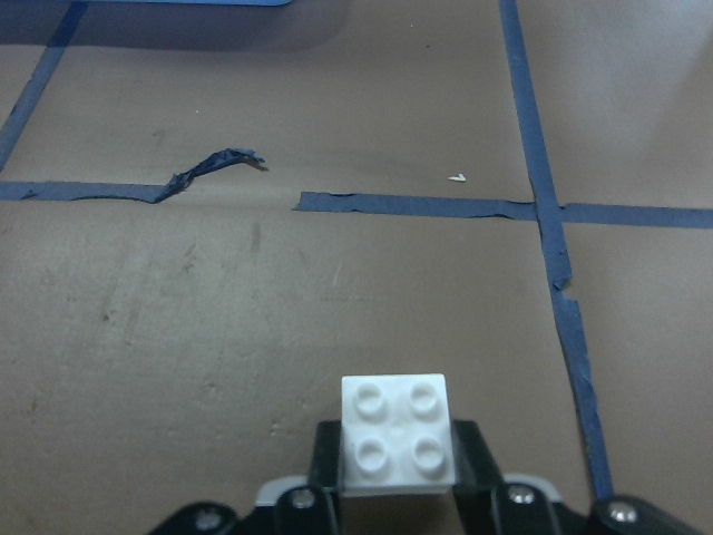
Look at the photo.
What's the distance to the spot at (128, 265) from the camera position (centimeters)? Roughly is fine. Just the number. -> 20
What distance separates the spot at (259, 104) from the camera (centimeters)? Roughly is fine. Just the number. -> 25
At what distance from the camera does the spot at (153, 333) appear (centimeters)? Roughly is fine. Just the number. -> 19
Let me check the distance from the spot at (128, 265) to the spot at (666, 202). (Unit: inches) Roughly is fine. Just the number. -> 9
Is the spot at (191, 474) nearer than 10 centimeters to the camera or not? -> nope
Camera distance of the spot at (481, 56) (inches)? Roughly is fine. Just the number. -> 11
